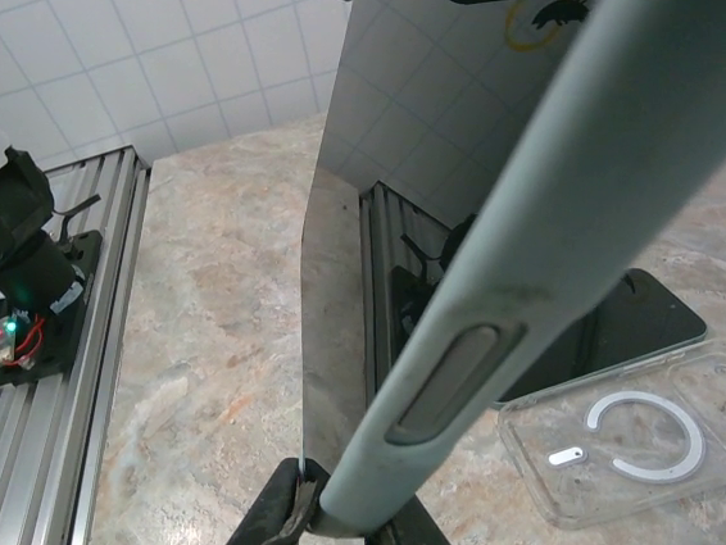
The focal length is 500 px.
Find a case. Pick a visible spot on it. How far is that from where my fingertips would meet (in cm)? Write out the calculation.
Where the fingertips would meet: at (336, 482), depth ≈ 9.5 cm
Case: at (675, 439), depth ≈ 27.4 cm
Ahead = object depth - fingertip depth = 27.4 - 9.5 = 17.9 cm
Right of the fingertips ≈ 19.1 cm
Down from the fingertips ≈ 4.2 cm
Total distance = √(ahead² + right² + down²) = √(17.9² + 19.1² + 4.2²) = 26.5 cm
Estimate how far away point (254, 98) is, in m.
0.70
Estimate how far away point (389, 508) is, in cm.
6.9
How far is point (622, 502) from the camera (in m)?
0.26
